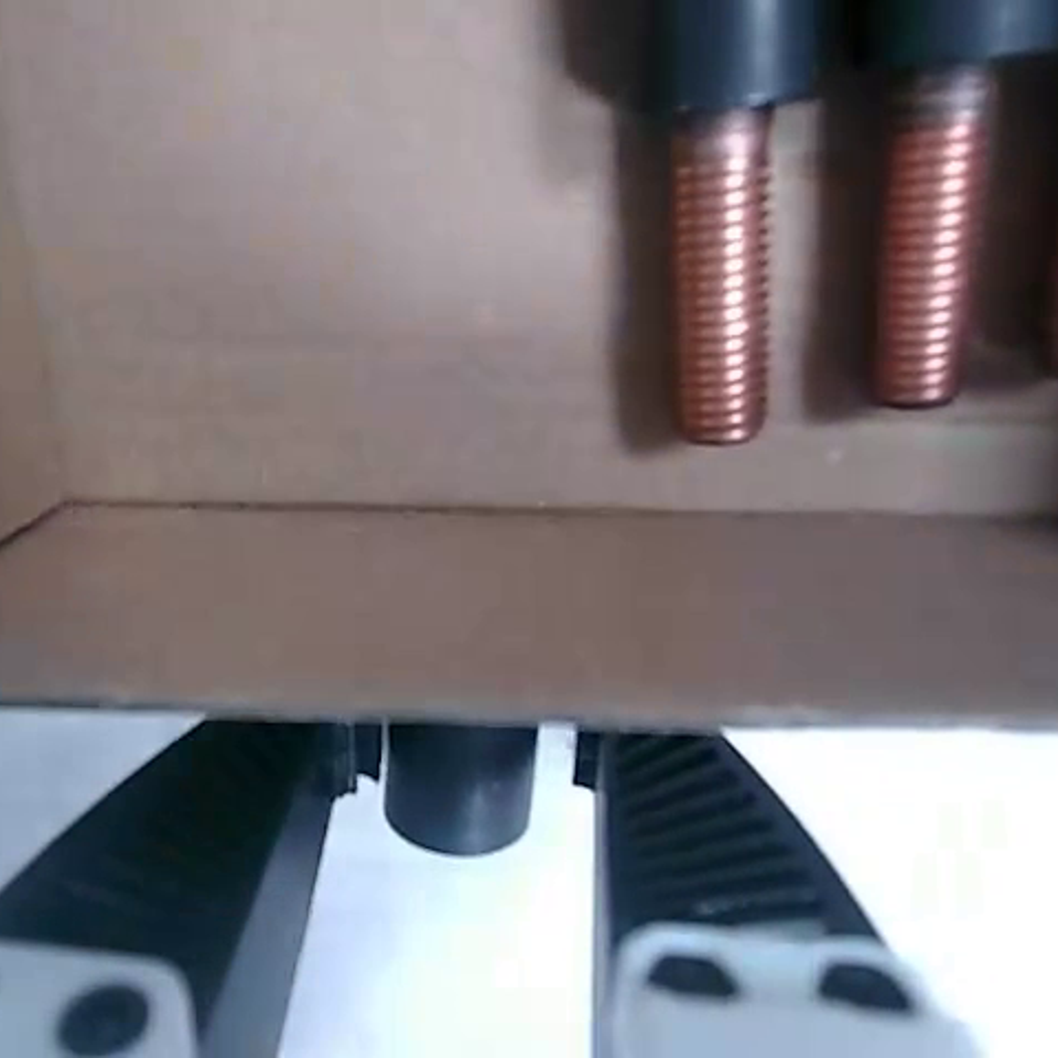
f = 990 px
Q1. The copper bolt seen at (717,148) sits toward which compass direction, east or west, if this photo was taken with the camera level and looking north?
A: east B: west
A1. A

Q2. Moving the cardboard box seen at (192,351) away from the photo's centre by pulling: which side is the puller on, right or left?
A: left B: right
A2. A

Q3. If I flick the cardboard box seen at (192,351) sideways toward whichever left-or-right border of the image is farthest, does it go right or left?
A: right B: left
A3. A

